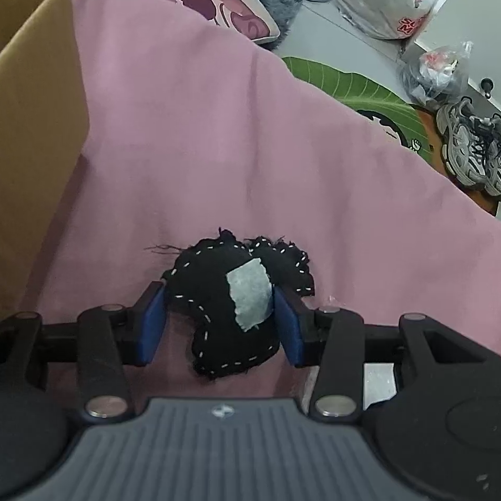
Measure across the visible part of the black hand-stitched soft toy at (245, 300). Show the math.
Physical size ≈ 5.1 cm
Edge pixels: (219, 233), (268, 358)
Size in the image = sqrt((268 - 219)^2 + (358 - 233)^2) = 134 px
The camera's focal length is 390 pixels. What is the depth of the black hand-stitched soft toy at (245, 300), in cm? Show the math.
Depth = focal length * physical size / size in the image = 390 * 5.1 / 134 = 14.8 cm
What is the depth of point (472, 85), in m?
0.937
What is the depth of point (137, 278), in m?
0.150
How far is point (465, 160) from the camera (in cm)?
80.9
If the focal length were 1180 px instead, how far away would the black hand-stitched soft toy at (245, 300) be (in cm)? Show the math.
Depth = focal length * physical size / size in the image = 1180 * 5.1 / 134 = 44.9 cm
